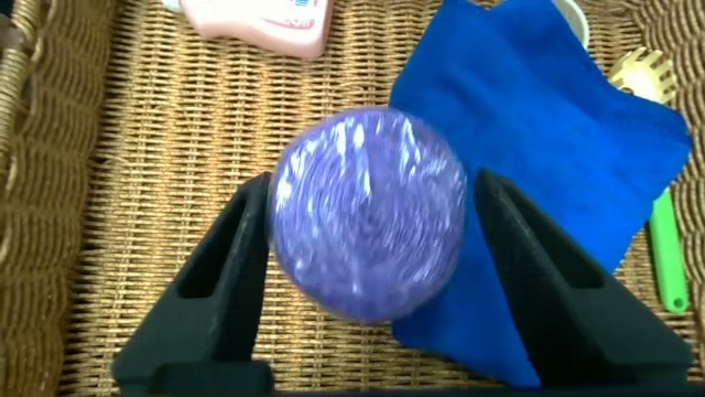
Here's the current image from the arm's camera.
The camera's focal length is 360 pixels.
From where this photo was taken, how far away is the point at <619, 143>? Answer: 21.6 centimeters
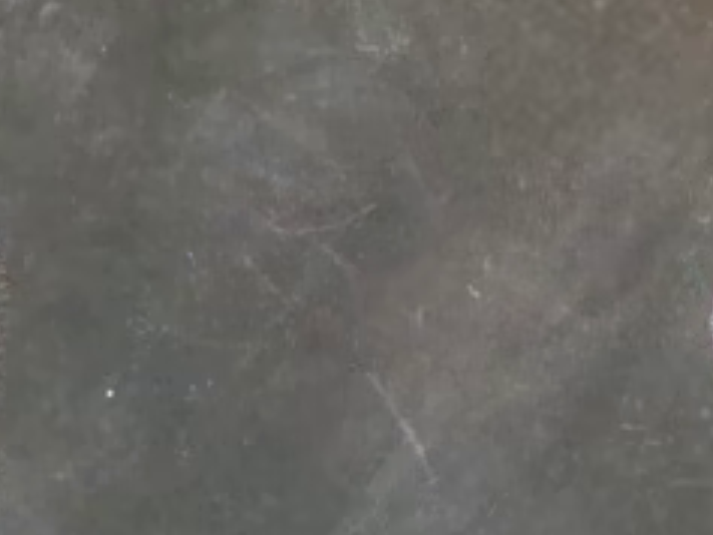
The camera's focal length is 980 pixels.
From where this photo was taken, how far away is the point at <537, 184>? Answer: 28.6 centimeters
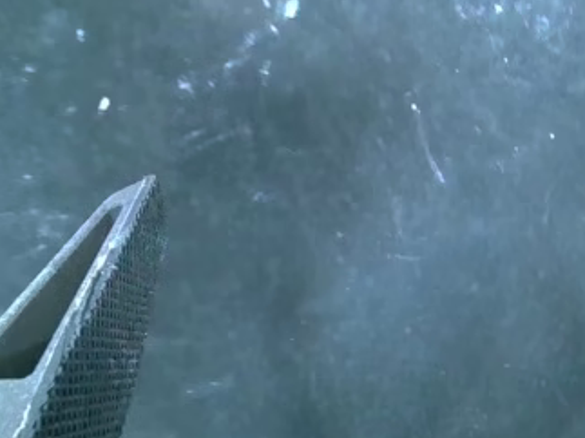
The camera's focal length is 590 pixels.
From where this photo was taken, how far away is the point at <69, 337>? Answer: 8.8 centimeters
